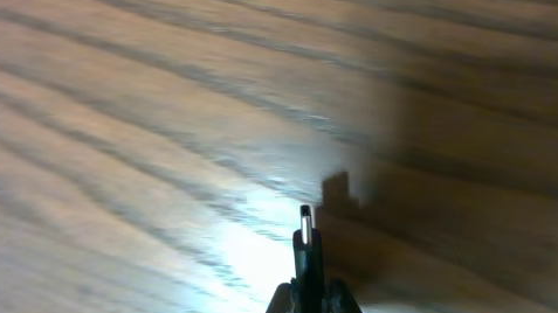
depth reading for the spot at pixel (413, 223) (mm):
88
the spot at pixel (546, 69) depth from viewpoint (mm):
75
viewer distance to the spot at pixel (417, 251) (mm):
89
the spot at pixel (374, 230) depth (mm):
92
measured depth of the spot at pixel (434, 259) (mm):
88
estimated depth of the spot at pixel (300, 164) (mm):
95
